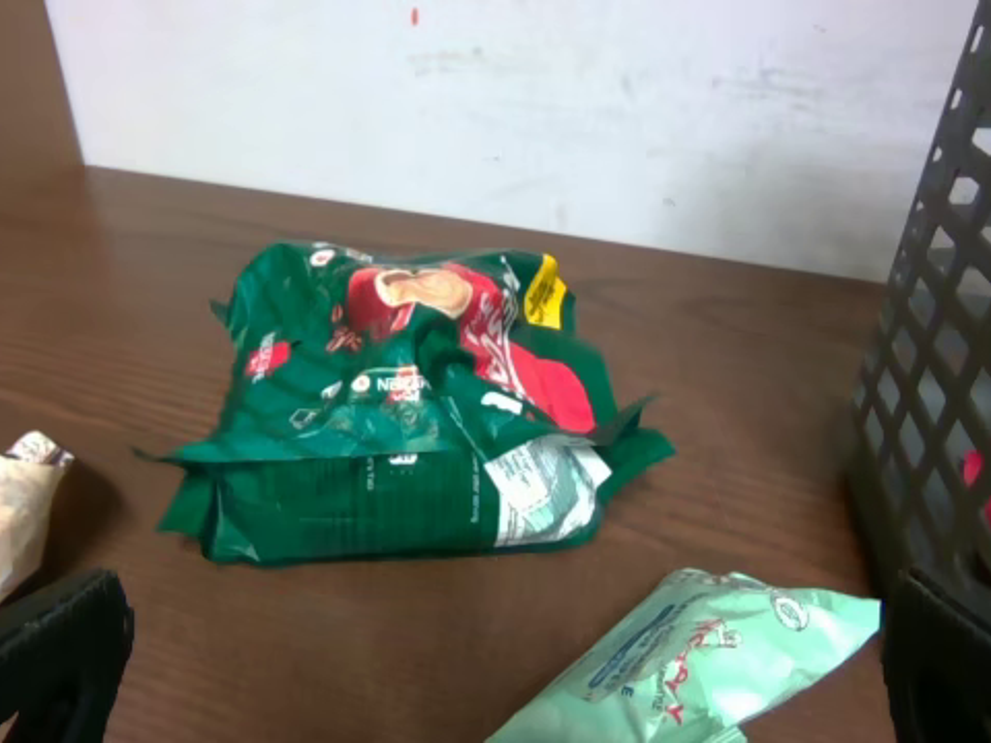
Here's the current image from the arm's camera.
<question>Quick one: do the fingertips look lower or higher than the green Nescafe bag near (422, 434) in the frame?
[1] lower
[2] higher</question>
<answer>1</answer>
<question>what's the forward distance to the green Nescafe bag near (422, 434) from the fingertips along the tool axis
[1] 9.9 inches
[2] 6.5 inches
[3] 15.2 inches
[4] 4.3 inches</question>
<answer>2</answer>
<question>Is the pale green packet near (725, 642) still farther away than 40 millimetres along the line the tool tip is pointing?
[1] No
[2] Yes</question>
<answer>2</answer>
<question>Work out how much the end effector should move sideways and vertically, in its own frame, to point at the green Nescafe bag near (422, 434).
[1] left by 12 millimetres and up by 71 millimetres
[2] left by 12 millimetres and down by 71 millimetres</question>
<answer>2</answer>
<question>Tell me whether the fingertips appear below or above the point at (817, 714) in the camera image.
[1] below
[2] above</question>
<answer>2</answer>
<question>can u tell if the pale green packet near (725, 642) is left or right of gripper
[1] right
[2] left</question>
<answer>1</answer>
